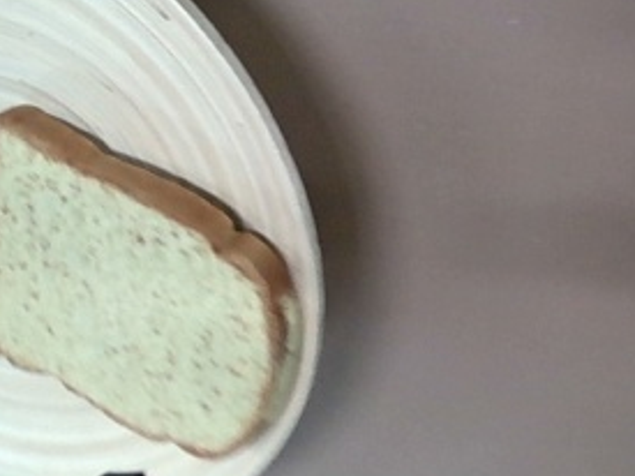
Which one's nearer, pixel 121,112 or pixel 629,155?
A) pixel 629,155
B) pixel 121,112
A
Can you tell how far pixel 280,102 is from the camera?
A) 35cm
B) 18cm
A
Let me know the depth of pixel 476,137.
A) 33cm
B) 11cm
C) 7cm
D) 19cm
A
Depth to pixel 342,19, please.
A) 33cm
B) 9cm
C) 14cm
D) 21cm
A
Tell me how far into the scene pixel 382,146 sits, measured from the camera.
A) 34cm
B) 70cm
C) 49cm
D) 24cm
A
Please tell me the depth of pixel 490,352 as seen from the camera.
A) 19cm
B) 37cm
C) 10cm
B
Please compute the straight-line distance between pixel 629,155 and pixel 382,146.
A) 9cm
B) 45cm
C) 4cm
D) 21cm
A
